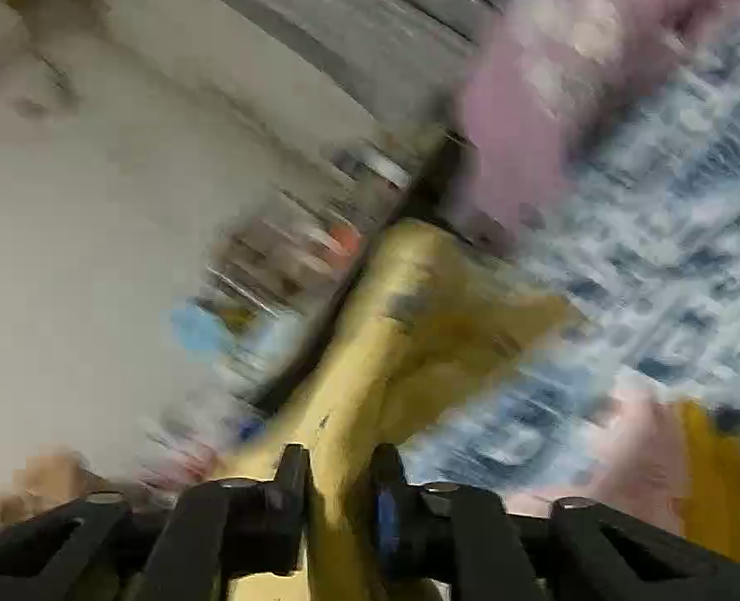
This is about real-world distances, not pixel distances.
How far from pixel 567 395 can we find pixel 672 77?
53.2 centimetres

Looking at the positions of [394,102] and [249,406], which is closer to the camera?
[249,406]

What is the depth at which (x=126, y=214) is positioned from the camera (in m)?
1.76

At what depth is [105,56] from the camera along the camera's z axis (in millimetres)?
1970

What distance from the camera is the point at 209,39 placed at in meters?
1.83

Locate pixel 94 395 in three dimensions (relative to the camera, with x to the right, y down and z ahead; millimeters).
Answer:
(-723, 249, 1515)

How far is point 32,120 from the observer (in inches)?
69.55

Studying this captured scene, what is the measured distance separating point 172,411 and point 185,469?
186 millimetres

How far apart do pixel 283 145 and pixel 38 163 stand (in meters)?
0.81

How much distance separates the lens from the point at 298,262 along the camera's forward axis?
5.526 ft

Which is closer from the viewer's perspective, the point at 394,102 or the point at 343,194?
the point at 394,102

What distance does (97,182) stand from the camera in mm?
1768

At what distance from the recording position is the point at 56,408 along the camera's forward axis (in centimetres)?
146.3

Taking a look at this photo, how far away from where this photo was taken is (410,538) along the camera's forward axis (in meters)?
0.09

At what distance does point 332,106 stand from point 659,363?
4.999 ft

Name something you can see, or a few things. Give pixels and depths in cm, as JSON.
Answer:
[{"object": "pink garment", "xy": [596, 25], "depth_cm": 77.2}]

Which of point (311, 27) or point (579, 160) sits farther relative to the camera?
point (311, 27)

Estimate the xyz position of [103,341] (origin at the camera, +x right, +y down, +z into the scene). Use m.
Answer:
(-0.723, 0.109, 1.586)
